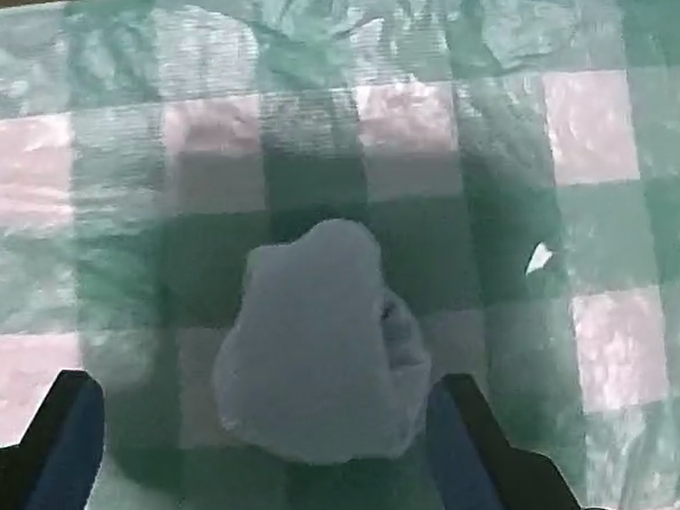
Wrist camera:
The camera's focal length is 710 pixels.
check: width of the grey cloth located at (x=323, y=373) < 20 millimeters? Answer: Nope
